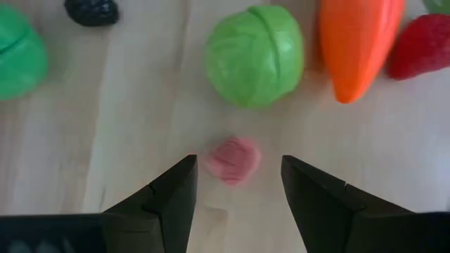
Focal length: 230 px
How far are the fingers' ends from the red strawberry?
0.114 metres
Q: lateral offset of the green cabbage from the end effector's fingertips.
right 0.003 metres
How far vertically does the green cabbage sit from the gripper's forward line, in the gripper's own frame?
up 0.050 metres
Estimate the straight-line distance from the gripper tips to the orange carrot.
0.080 metres
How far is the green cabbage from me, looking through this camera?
0.100 metres
